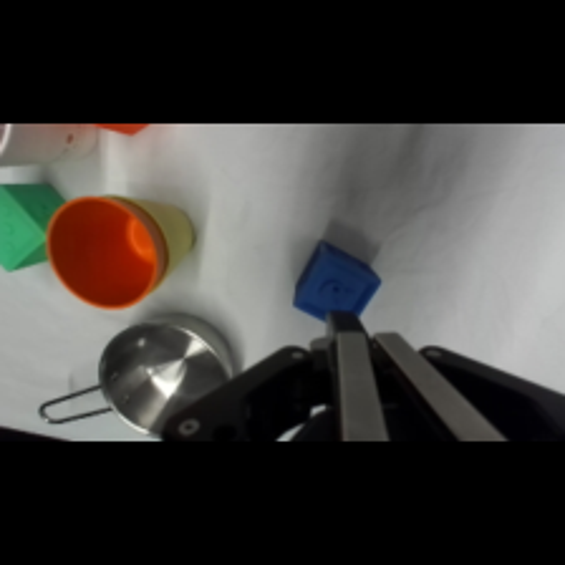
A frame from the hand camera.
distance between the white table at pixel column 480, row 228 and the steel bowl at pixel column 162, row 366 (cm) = 36
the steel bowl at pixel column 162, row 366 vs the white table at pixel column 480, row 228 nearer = white table
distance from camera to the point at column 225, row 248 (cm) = 31
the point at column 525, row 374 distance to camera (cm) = 32
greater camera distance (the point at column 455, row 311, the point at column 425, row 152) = point at column 455, row 311
